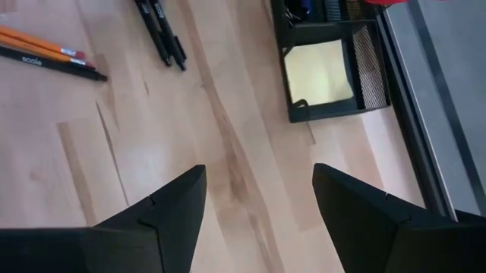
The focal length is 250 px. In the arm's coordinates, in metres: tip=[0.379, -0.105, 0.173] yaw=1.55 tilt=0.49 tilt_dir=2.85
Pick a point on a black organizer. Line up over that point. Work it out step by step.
Black organizer: at (326, 114)
Going straight down, the gripper lands at: (229, 169)
Gap right in the image ≈ 0.119 m
Gap up in the image ≈ 0.068 m
Image right, in the arm's axes = (cos(yaw), sin(yaw)) = (cos(1.55), sin(1.55)) = (0.021, 1.000)
Image up, in the arm's axes = (-sin(yaw), cos(yaw)) = (-1.000, 0.021)
Move = gap right * image right + gap up * image up = 0.119 * (0.021, 1.000) + 0.068 * (-1.000, 0.021) = (-0.066, 0.120) m
New position = tip + move = (0.379, -0.105) + (-0.066, 0.120) = (0.313, 0.015) m
Length of the move = sqrt((-0.066)^2 + 0.120^2) = 0.137 m
Already lined up (within 0.02 m)? 0.137 >= 0.02, so no
